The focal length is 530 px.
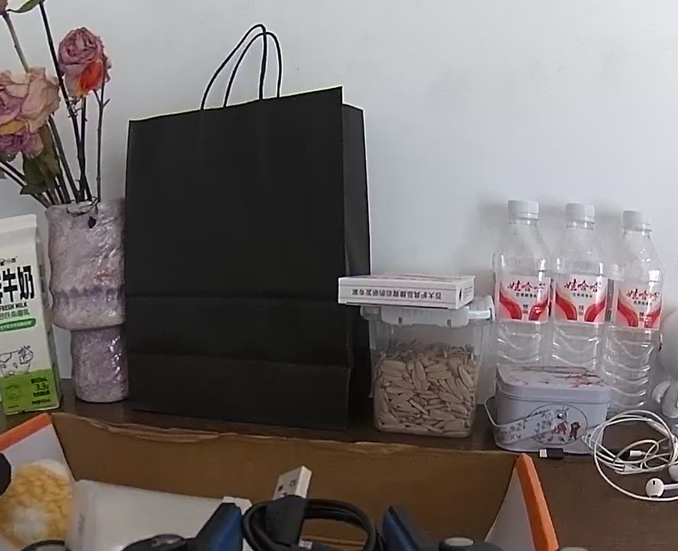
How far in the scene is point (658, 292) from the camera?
0.48 m

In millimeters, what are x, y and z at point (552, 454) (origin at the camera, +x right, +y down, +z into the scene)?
(192, 150, 425)

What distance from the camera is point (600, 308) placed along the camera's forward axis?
1.636ft

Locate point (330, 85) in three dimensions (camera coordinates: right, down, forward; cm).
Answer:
(-0.7, -22.4, 59.5)

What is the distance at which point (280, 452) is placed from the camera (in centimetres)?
30.3

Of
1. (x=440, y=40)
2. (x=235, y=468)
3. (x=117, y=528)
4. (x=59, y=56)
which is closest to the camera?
(x=117, y=528)

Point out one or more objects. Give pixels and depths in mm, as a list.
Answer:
- seed jar (425, 376): 475 mm
- tin (551, 414): 434 mm
- yellow-and-white plush toy (33, 501): 203 mm

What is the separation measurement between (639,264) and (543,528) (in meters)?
0.40

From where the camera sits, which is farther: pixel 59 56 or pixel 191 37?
pixel 191 37

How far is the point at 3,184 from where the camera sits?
0.72 m

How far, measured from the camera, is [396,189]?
0.59 meters

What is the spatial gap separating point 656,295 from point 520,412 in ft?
0.67

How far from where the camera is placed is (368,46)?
0.58m

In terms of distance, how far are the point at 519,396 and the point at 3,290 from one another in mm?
559

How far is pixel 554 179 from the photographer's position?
54.6 cm

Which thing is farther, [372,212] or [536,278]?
[372,212]

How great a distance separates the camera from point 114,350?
586 mm

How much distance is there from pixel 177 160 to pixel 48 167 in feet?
0.55
